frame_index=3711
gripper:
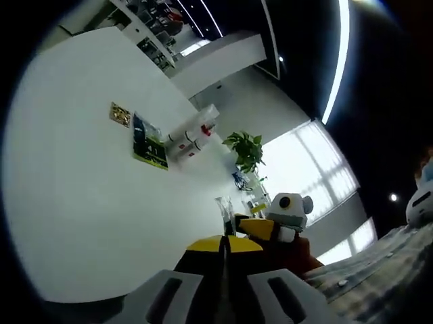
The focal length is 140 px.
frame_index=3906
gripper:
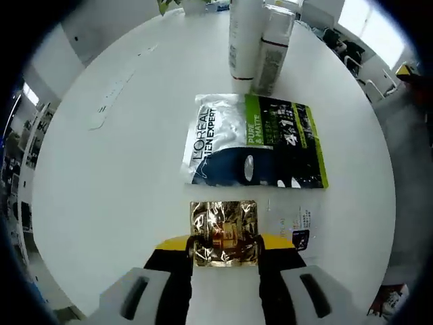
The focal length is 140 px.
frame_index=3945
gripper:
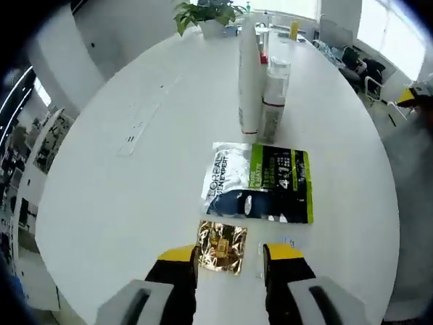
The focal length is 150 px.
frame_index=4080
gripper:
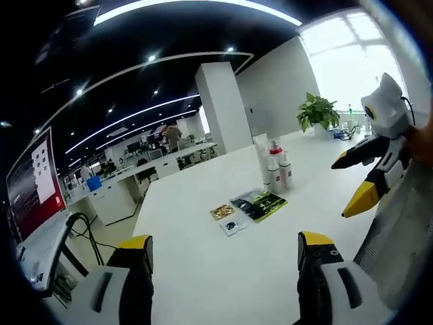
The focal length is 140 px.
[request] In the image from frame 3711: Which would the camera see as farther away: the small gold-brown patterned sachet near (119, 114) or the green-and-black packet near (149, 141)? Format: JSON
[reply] {"answer": "green-and-black packet"}
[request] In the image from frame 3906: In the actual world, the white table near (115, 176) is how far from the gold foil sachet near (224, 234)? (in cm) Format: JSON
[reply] {"answer_cm": 14.4}
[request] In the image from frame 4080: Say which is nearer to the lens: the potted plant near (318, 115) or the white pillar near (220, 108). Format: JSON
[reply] {"answer": "potted plant"}
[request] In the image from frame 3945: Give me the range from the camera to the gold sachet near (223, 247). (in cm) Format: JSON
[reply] {"answer_cm": 16.9}
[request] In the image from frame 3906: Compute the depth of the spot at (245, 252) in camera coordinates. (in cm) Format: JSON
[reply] {"answer_cm": 11.0}
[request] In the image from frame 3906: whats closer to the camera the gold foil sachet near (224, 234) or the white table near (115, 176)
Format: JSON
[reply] {"answer": "gold foil sachet"}
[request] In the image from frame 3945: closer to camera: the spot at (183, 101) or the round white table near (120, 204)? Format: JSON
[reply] {"answer": "round white table near (120, 204)"}
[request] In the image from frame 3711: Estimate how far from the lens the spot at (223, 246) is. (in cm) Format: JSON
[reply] {"answer_cm": 9.8}
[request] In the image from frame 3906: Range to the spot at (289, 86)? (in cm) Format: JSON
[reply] {"answer_cm": 17.3}
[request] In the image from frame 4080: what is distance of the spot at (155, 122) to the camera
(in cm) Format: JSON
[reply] {"answer_cm": 523.2}
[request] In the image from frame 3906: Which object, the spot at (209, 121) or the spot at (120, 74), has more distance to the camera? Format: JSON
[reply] {"answer": "spot at (120, 74)"}
